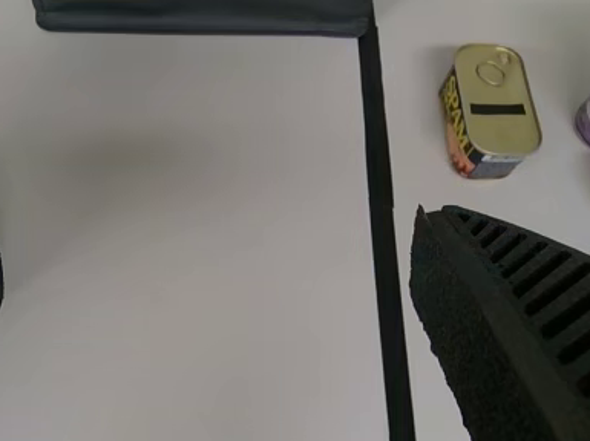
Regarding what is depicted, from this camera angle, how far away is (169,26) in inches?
20.26

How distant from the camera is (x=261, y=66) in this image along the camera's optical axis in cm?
51.7

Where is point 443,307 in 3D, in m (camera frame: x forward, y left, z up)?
(0.103, -0.024, -0.014)

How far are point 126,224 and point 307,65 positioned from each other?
0.683 feet

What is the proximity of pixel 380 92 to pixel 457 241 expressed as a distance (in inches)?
17.04

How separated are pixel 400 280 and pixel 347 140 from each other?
123mm

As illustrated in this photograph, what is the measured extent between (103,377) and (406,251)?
0.783 feet

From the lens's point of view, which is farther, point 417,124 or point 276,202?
point 417,124

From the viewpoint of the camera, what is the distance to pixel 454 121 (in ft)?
1.585

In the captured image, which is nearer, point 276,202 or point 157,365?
point 157,365

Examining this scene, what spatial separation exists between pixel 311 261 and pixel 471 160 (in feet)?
0.472

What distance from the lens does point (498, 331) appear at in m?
0.083

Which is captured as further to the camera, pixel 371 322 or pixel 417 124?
pixel 417 124

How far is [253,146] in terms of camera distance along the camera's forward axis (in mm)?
488

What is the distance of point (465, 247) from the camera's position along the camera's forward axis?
3.95 inches

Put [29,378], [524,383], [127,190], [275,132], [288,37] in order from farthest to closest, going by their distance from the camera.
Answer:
[288,37], [275,132], [127,190], [29,378], [524,383]

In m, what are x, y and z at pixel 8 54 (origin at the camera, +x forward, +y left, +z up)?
(0.502, 0.251, 0.146)

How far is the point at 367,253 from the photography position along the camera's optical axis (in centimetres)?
46.3

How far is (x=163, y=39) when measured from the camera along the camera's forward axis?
0.520 metres

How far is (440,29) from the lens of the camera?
548 millimetres

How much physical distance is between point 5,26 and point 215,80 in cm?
19.9

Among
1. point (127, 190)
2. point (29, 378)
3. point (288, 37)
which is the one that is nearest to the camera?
point (29, 378)

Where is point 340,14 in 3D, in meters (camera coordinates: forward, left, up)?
(0.520, -0.040, 0.180)
